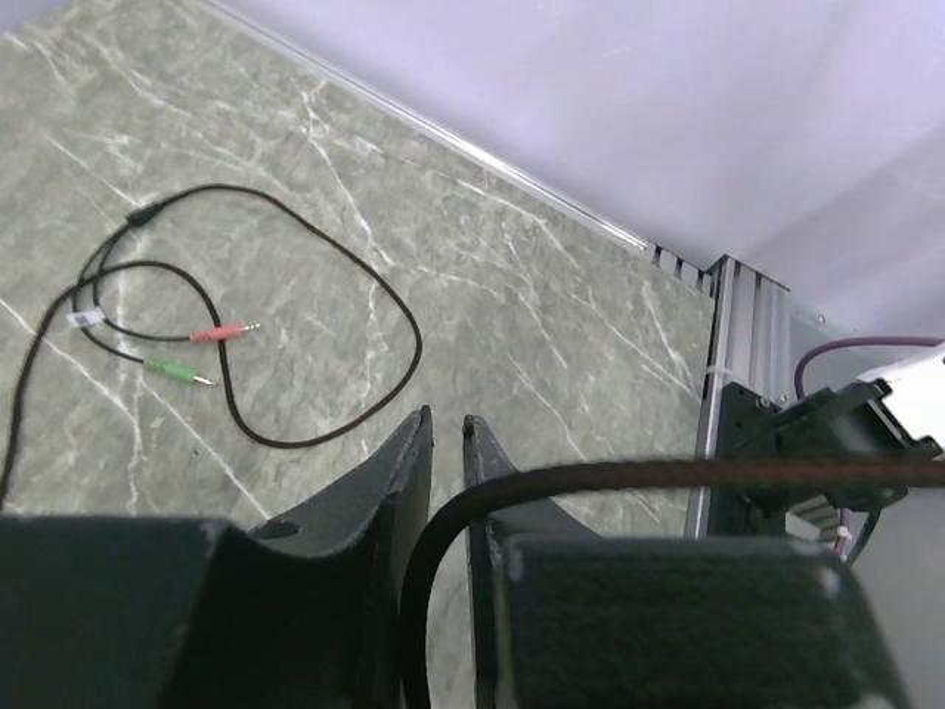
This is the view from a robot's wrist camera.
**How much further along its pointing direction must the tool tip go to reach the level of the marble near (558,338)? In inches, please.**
approximately 10.7in

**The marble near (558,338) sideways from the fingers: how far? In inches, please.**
3.3in to the right

